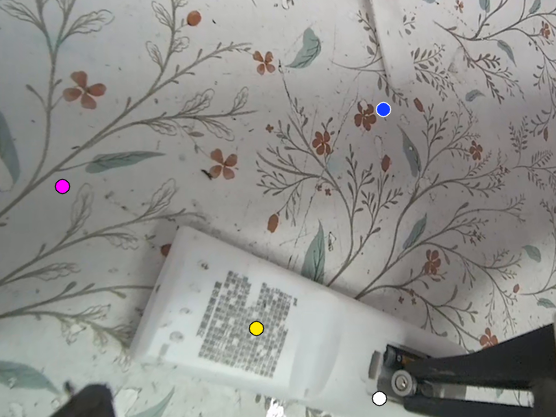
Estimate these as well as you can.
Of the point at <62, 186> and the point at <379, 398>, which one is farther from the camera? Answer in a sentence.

Between the point at <379, 398> and the point at <62, 186>, the greater distance from the camera belongs to the point at <379, 398>.

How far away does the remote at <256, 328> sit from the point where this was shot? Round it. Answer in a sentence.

The distance between the lens and the remote at <256, 328> is 7 in.

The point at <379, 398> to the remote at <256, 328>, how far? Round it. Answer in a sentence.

The Euclidean distance from the point at <379, 398> to the remote at <256, 328> measures 3 in.

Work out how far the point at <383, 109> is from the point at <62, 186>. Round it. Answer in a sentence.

The 3D distance between the point at <383, 109> and the point at <62, 186> comes to 7 in.

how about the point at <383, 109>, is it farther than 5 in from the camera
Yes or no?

yes

